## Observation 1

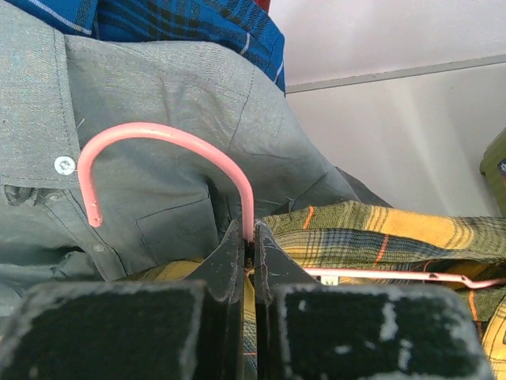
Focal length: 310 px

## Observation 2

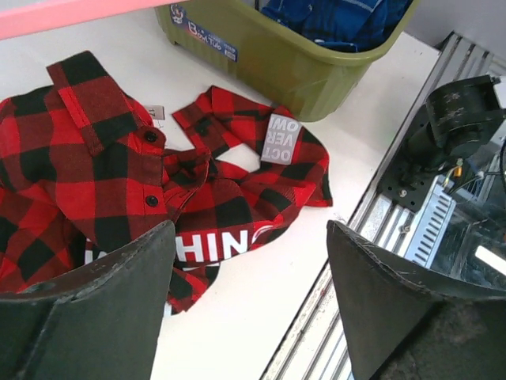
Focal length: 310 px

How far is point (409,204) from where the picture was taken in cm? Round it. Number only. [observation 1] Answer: 57
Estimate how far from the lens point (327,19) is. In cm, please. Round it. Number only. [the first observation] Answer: 58
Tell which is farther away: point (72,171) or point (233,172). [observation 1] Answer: point (72,171)
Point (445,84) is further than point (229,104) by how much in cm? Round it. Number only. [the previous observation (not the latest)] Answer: 43
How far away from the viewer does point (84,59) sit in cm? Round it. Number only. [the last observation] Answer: 29
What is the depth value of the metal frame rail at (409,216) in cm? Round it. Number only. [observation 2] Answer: 46
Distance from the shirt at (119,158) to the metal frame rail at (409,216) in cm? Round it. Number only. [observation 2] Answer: 41
